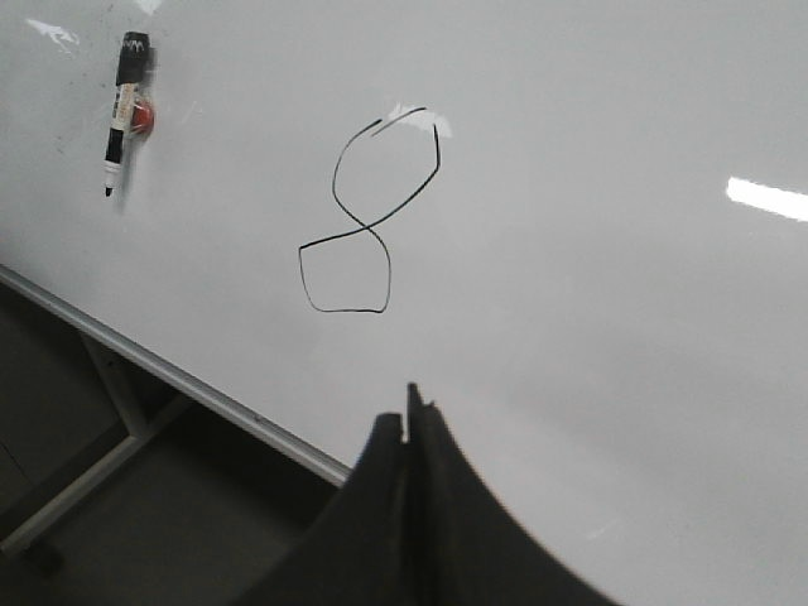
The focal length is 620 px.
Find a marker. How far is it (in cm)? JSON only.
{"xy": [133, 59], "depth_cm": 51.7}
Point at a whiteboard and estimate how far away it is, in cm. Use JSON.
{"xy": [596, 312], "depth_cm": 36.0}
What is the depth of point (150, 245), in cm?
56.5
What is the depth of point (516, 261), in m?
0.39
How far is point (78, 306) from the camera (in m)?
0.63
